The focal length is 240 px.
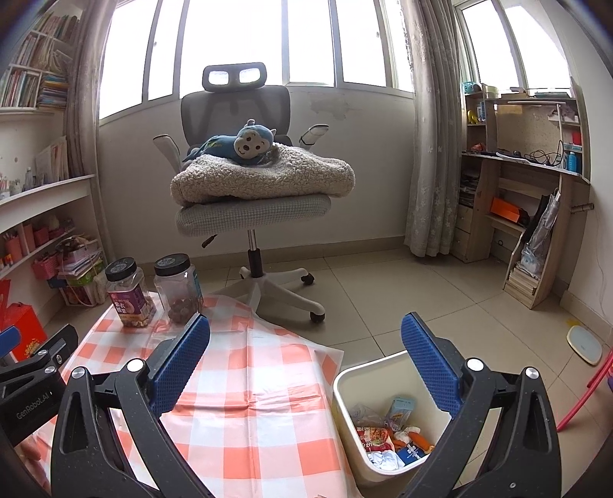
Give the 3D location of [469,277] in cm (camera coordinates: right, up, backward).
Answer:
(94.5, -15.5, -113.5)

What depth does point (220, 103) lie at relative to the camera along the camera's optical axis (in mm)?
889

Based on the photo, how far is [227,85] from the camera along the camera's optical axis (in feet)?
2.849

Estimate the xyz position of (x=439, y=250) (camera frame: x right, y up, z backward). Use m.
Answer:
(0.848, -0.002, -1.346)

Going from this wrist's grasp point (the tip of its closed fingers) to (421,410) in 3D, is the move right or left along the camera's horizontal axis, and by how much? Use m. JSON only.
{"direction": "right", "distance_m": 0.260}

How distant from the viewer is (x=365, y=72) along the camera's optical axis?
1.158m

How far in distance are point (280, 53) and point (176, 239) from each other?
131.7cm

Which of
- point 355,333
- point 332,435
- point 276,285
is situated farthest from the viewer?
point 276,285

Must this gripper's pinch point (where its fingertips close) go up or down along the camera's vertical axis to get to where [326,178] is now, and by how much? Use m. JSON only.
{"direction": "up", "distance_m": 0.243}

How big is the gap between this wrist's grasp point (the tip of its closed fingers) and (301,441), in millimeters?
269

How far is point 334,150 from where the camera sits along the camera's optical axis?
1.290 metres

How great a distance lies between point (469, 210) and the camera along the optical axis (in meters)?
1.201

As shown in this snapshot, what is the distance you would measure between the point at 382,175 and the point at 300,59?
2.995 ft

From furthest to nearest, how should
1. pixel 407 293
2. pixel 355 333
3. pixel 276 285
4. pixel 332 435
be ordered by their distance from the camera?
1. pixel 407 293
2. pixel 276 285
3. pixel 355 333
4. pixel 332 435

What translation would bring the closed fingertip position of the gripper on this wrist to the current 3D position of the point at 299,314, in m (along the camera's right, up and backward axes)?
(-0.030, -0.230, -0.836)

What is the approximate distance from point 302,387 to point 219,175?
0.526m

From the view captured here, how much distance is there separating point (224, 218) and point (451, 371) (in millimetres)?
578

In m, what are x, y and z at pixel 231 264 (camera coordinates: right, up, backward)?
(-0.464, -0.084, -1.406)

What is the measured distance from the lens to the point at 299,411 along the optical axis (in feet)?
1.016

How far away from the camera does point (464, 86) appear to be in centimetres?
114.5

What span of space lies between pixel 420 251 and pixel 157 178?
1630 millimetres

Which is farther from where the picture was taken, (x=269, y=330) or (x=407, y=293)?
(x=407, y=293)

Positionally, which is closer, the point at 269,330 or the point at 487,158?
the point at 269,330

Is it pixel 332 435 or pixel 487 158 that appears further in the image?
pixel 487 158

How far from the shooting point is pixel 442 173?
1.134 meters

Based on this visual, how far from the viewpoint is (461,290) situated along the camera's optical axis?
1.021m

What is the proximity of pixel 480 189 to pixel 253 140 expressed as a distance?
52.17 inches
